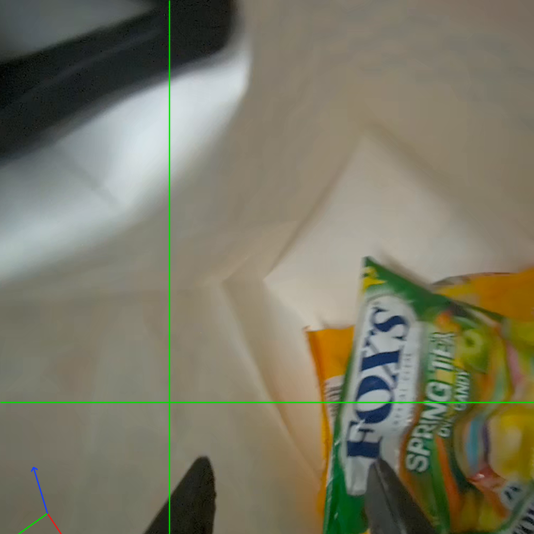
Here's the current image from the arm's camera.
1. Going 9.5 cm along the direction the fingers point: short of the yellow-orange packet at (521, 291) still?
Yes.
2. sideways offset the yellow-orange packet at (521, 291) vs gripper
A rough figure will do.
In the left-right direction, the yellow-orange packet at (521, 291) is displaced from the claw by 14 cm right.
